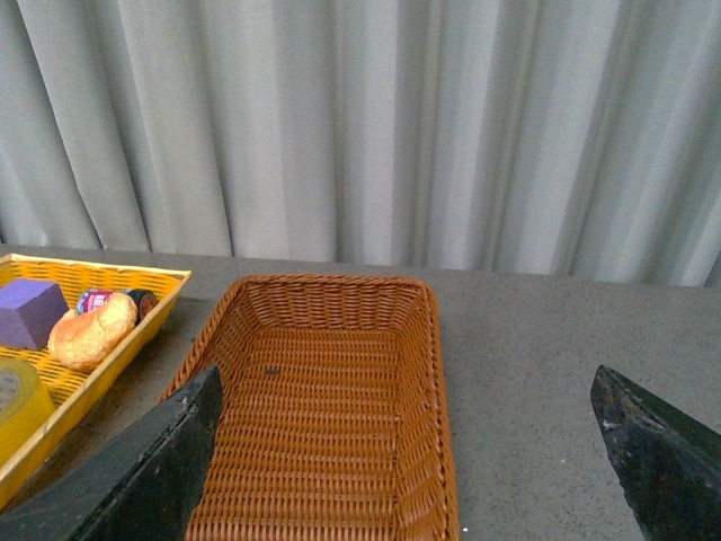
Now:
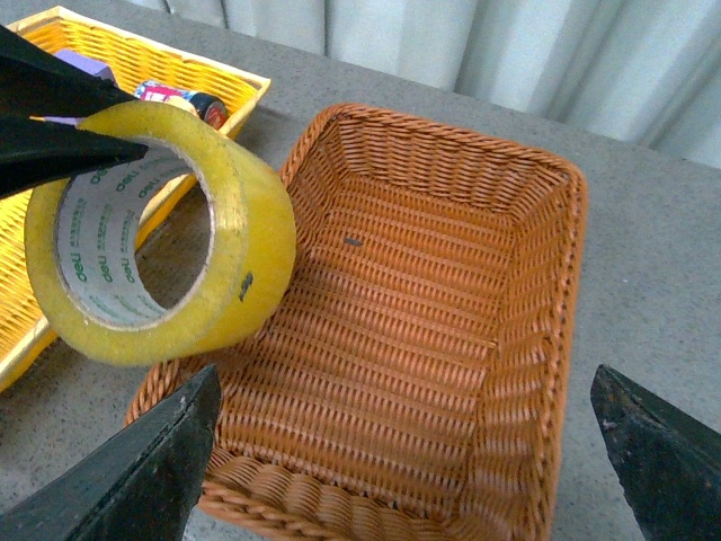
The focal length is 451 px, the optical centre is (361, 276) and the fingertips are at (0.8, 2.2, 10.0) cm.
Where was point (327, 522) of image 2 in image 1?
out of view
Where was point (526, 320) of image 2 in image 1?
[414, 388]
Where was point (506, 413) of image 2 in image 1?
[414, 456]
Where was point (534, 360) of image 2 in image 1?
[424, 410]
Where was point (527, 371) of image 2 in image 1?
[421, 420]
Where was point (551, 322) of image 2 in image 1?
[428, 379]
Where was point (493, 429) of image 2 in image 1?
[408, 473]
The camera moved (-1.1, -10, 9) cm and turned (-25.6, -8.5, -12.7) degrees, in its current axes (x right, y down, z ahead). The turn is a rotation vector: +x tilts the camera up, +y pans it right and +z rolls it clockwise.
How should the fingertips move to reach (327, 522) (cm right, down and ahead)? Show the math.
In image 1: out of view, so can't triangulate
Estimated depth ~ 24.0 cm
Right of the camera ~ -1.8 cm
Down from the camera ~ 13.3 cm
Offset = (right, down, depth) - fingertips = (-1.8, 13.3, 24.0) - (0.8, 2.2, 10.0) = (-2.6, 11.1, 14.0) cm
Between the fingers? no
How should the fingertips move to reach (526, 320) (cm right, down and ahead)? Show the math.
In image 1: (414, 388)
Lens distortion: small
Corrected for the turn = (414, 388) rotated by (25.6, 8.5, 12.7) degrees = (479, 201)
Parallax in y = 201 - 320 = -119 px
Pixels from centre = 201 - 276 = -75 px
Depth = (focal length * move down - pixels from centre * move ahead) / parallax = (451 * (-10) - (-75) * 9) / (-119) = (-4510 - (-675)) / (-119) = -3835 / (-119) = 32.2 cm
Right of the camera = (x - centre x) * depth / focal length = (526 - 361) * 32.2 / 451 = 11.8 cm
Down from the camera = (y - centre y) * depth / focal length = (320 - 276) * 32.2 / 451 = 3.1 cm
Offset = (right, down, depth) - fingertips = (11.8, 3.1, 32.2) - (0.8, 2.2, 10.0) = (11.0, 0.9, 22.2) cm
Between the fingers? no
